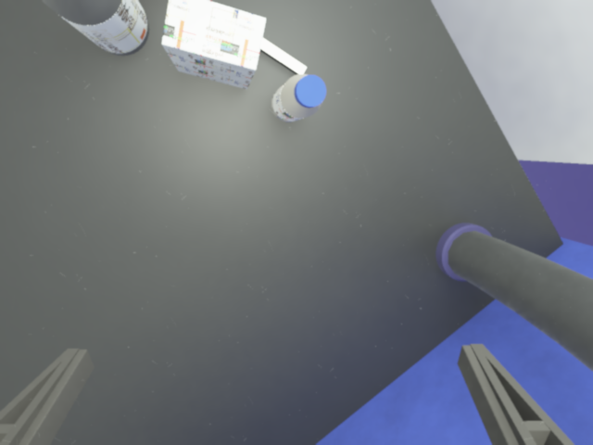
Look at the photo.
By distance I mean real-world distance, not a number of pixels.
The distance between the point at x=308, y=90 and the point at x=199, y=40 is 0.110 metres.
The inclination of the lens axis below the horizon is 74°.
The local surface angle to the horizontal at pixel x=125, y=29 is 90°.
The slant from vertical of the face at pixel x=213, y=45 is 90°.
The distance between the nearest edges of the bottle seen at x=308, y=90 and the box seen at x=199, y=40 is 0.034 metres.
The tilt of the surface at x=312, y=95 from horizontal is 0°.
